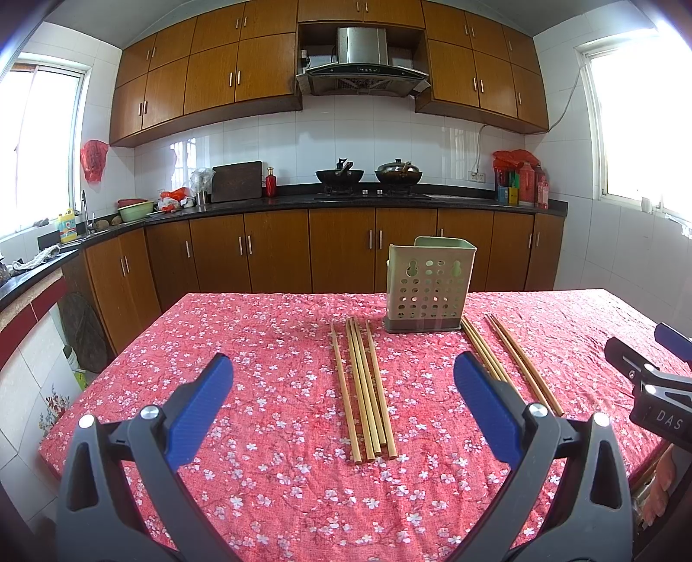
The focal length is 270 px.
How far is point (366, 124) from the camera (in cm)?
178.0
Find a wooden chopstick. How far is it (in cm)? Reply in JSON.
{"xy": [546, 391], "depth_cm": 24.9}
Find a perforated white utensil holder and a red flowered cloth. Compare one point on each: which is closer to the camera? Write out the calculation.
Perforated white utensil holder: at (428, 276), depth ~ 38.0 cm
Red flowered cloth: at (272, 475), depth ~ 18.4 cm
Depths: 18.4 < 38.0
Closer: red flowered cloth
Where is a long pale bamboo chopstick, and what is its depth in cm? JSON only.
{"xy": [335, 344], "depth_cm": 38.4}
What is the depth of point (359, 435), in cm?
23.3
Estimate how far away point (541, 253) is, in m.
1.60
